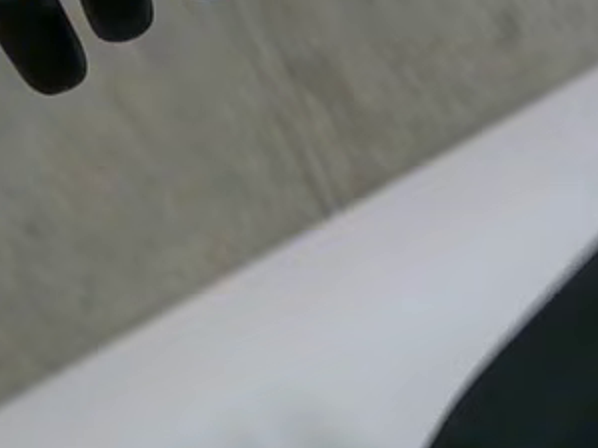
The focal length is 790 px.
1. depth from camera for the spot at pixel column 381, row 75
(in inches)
25.0 in
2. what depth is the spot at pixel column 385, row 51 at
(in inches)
24.9 in
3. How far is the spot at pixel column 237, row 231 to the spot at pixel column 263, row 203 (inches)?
1.2 in
